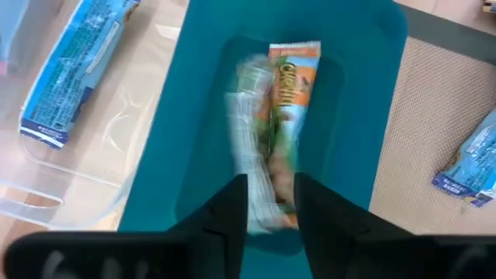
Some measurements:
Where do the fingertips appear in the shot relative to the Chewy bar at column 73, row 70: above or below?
below
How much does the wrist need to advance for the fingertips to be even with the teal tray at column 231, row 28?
11.4 cm
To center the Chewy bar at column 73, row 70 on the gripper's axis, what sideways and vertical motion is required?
14.3 cm to the left; 4.3 cm up
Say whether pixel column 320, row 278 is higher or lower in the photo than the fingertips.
lower
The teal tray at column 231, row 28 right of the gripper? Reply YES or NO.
NO
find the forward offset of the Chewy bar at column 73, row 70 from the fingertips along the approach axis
9.6 cm
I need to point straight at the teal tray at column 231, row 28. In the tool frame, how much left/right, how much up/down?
2.5 cm to the left; 7.2 cm up
